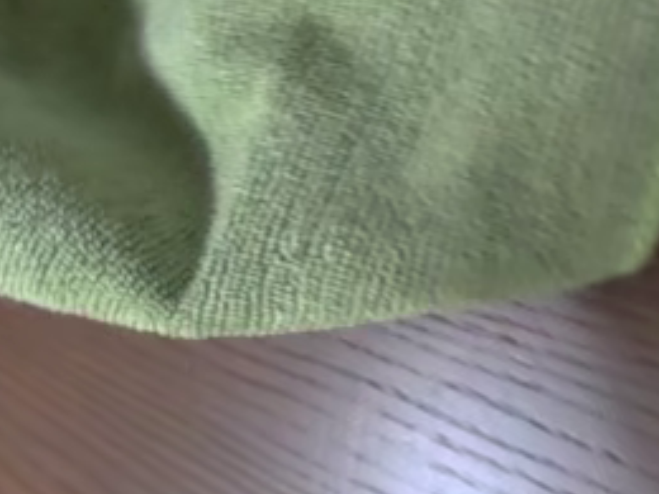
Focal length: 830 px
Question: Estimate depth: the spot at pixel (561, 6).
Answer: 5.3 inches or so.

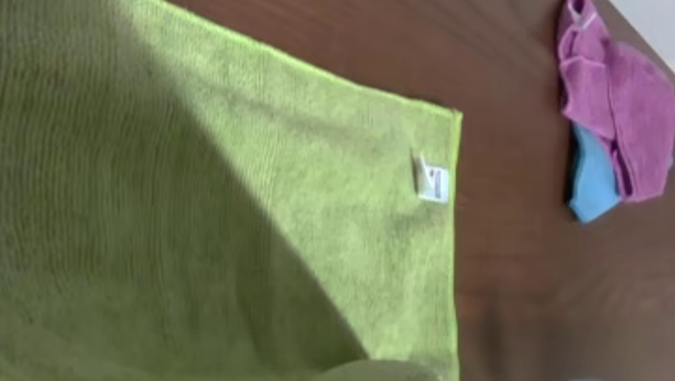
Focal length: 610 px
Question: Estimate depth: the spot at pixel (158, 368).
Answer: 8.4 inches or so.

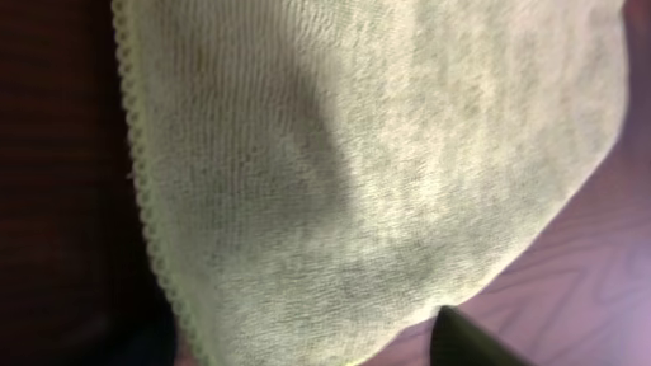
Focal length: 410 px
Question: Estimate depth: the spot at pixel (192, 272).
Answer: 3.6 inches or so.

